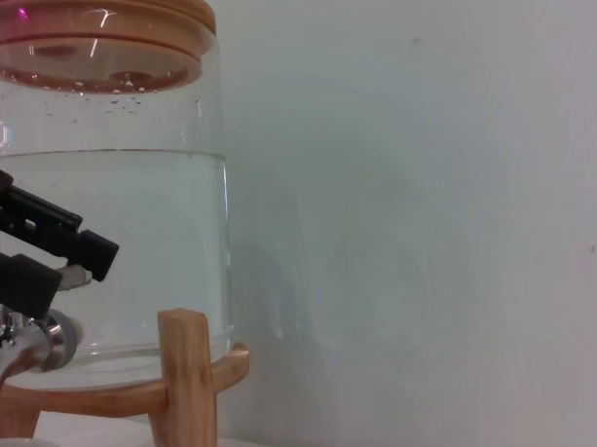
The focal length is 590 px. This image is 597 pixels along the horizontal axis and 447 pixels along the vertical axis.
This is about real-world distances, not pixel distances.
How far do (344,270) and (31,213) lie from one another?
0.805ft

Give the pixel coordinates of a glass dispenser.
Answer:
(165,236)

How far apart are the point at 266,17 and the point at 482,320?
291mm

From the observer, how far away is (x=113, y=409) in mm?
314

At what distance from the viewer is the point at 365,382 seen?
1.500 ft

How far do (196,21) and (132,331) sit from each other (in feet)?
0.61

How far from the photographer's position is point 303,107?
47.0cm

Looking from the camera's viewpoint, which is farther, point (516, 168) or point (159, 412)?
point (516, 168)

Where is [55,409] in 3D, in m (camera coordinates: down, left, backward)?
(0.102, 0.133, -0.326)

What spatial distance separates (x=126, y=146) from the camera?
33.1 centimetres

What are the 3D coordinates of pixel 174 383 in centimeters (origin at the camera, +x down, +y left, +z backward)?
(8.5, 6.6, -31.5)

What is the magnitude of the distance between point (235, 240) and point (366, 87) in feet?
0.57

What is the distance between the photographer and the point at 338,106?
0.45 meters

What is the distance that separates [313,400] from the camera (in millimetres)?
483

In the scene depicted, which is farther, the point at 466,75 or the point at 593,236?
the point at 466,75

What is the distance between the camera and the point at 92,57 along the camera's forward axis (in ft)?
1.06

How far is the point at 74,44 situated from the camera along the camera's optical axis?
12.52 inches

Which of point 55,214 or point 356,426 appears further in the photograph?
point 356,426
